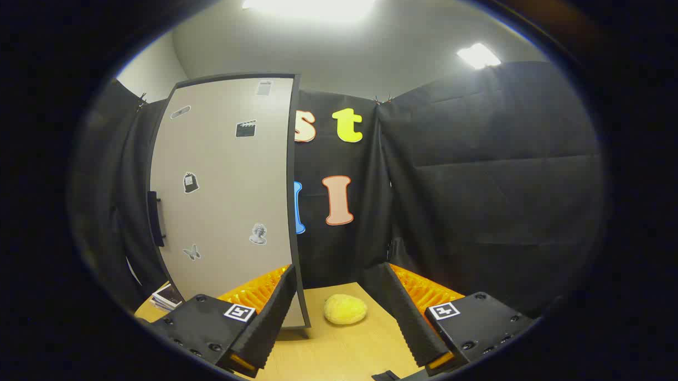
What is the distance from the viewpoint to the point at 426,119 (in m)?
0.682

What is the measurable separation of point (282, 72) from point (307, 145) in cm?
76.4

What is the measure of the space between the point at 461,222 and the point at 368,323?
629 mm

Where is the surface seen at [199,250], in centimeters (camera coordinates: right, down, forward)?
(-32.8, 15.9, 29.5)

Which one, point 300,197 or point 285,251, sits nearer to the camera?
point 285,251

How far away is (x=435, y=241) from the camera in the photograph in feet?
1.983

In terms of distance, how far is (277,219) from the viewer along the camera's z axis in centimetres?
36.9

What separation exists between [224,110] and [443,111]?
30.99 inches

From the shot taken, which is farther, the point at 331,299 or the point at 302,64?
the point at 302,64

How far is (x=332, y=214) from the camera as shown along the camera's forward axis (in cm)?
111.4

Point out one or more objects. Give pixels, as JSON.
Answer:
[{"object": "table", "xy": [337, 354]}]

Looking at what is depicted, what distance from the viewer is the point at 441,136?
603 mm

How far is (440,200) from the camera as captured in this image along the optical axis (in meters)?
0.601

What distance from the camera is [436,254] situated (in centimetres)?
59.1

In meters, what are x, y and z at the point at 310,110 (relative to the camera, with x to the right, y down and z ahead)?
(-0.202, -0.651, 1.141)

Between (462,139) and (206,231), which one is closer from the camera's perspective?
(206,231)

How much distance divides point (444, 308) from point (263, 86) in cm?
53.9

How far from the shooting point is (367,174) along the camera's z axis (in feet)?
3.415
